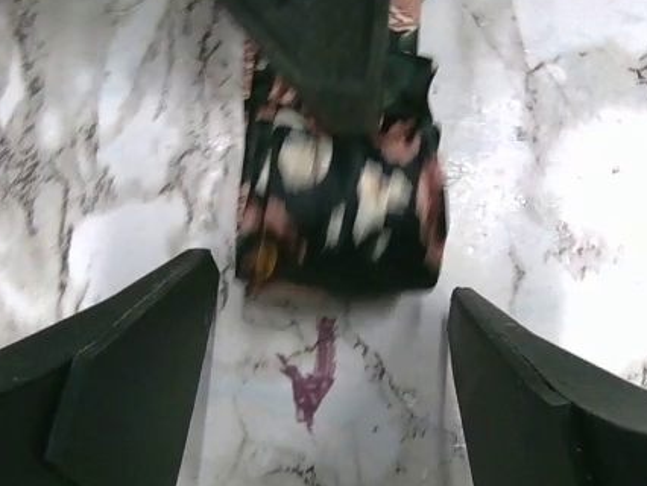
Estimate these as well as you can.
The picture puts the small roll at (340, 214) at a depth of 5.0 inches.
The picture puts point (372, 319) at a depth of 6.2 inches.
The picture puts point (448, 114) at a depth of 6.5 inches.
